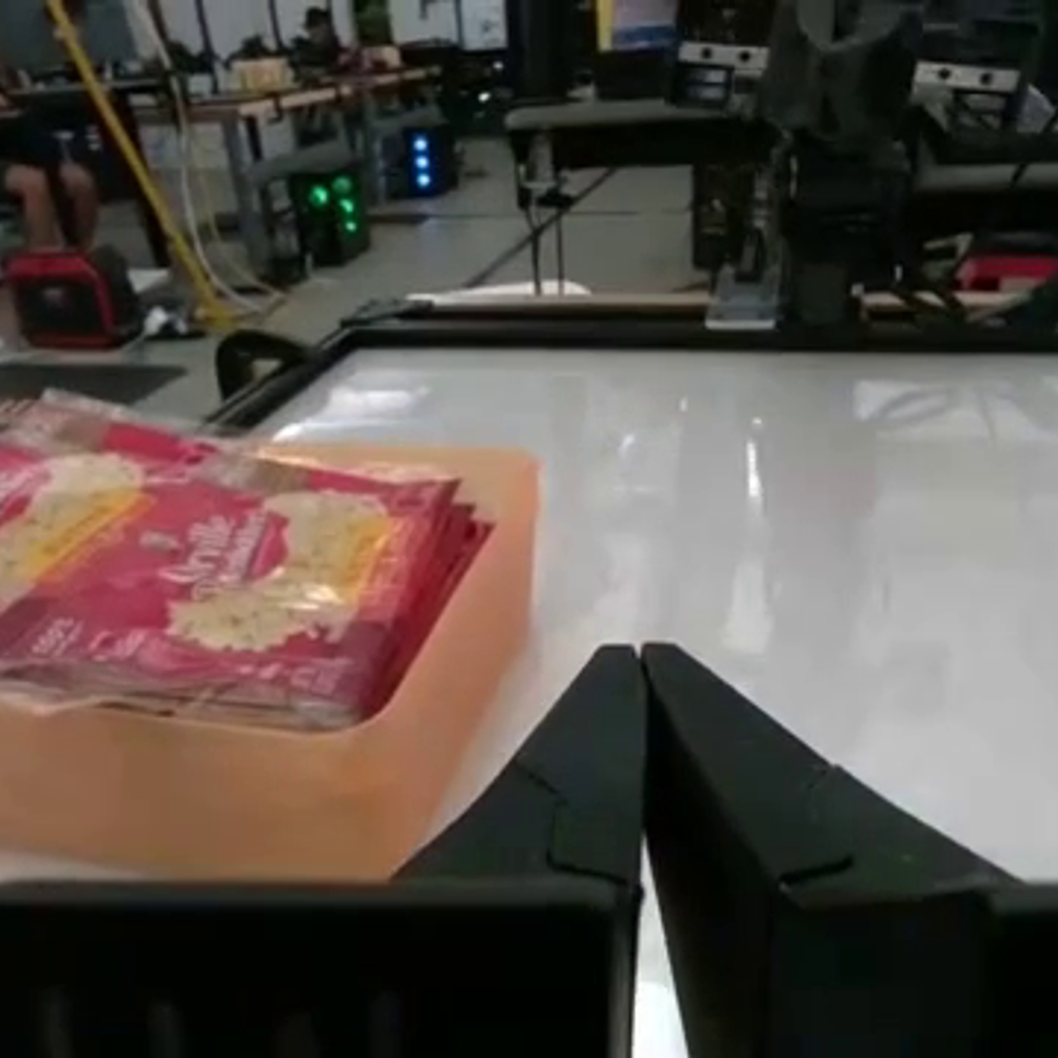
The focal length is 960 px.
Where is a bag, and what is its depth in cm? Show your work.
Location: (72, 292)
Edges: (17, 301), (137, 297)
Size in the image = sqrt((137 - 17)^2 + (301 - 297)^2) = 120 px
True size: about 50.0 cm
Distance = focal length * true size / size in the image = 960 * 50.0 / 120 = 400.0 cm
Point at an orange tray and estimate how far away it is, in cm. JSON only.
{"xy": [157, 794], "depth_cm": 26.5}
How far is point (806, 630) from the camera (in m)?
0.384
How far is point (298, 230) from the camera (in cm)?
511.4
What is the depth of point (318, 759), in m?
0.242
